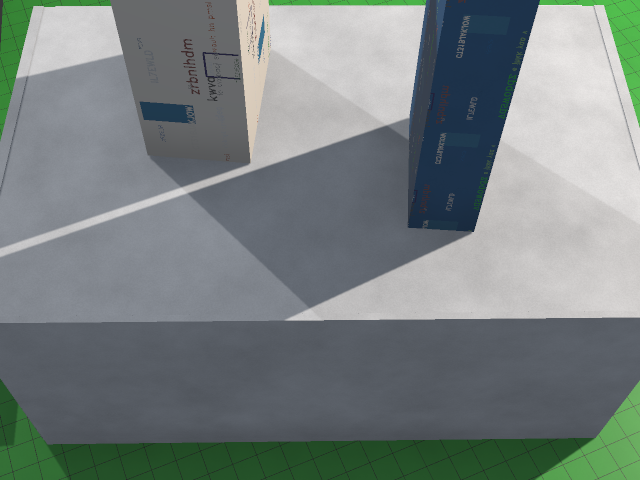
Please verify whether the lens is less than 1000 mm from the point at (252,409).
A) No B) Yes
B
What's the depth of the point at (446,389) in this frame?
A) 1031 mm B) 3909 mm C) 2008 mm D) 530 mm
D
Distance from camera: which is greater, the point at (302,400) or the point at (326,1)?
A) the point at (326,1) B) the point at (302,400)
A
